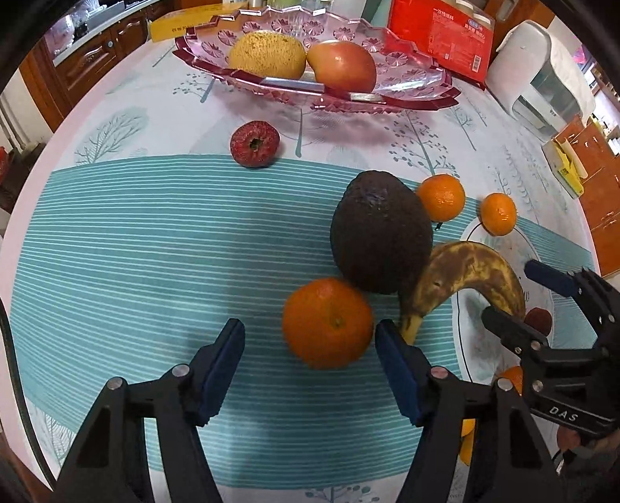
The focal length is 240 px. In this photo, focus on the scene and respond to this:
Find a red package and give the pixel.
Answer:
(438, 34)

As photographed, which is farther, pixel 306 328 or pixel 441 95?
pixel 441 95

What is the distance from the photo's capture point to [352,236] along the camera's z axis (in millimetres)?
110

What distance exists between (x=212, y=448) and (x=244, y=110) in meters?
0.26

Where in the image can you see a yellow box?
(189, 22)

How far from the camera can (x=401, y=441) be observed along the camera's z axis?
115 millimetres

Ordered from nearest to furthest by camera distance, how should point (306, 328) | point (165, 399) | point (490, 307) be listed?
point (165, 399) < point (306, 328) < point (490, 307)

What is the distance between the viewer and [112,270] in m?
0.12

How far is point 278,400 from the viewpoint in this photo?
0.384ft

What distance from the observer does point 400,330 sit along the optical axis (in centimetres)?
13.6

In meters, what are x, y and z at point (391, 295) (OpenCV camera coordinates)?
(0.053, 0.029, 0.151)

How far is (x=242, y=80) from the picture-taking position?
109 mm

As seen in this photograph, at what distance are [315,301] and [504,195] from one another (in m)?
0.20

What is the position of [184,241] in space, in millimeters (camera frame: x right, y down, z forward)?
(-80, -7, 141)

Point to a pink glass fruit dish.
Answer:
[407,88]

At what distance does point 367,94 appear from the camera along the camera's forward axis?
11.7 cm

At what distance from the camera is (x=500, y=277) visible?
0.14 m

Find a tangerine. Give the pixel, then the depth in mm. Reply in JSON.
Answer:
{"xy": [328, 321], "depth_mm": 102}

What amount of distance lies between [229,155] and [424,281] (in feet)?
0.54

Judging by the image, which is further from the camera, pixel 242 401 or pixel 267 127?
pixel 267 127

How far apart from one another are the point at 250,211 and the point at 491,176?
0.28 m

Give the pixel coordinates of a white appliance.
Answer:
(541, 73)

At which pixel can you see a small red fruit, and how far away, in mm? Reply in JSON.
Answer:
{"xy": [254, 144], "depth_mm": 150}
